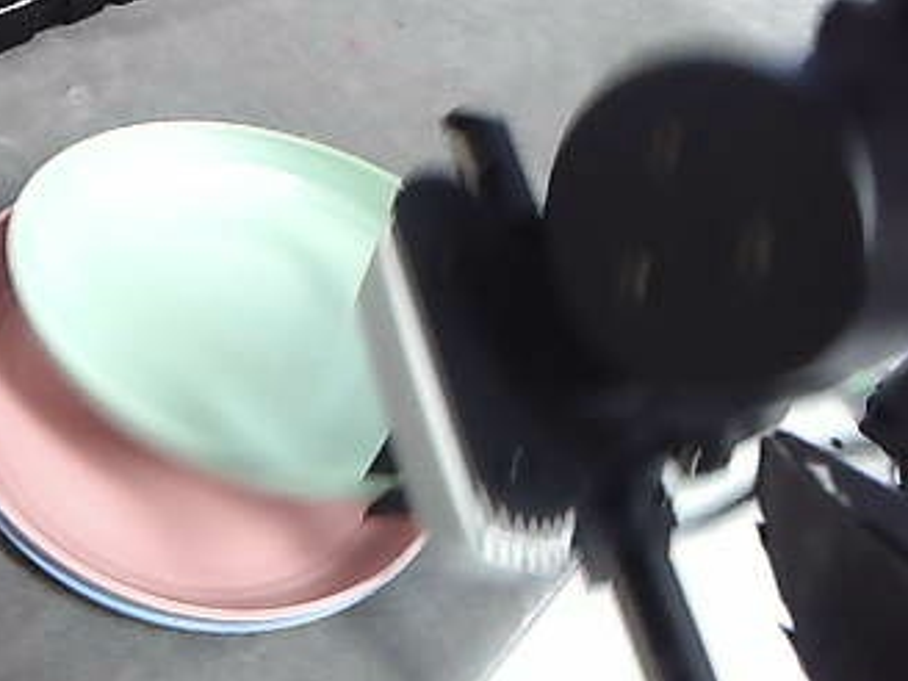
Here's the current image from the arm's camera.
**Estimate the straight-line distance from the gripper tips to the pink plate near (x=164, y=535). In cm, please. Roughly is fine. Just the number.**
34

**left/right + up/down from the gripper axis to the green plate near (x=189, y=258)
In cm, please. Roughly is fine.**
4 to the left, 14 down

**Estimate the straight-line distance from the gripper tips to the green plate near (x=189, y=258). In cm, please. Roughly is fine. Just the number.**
40

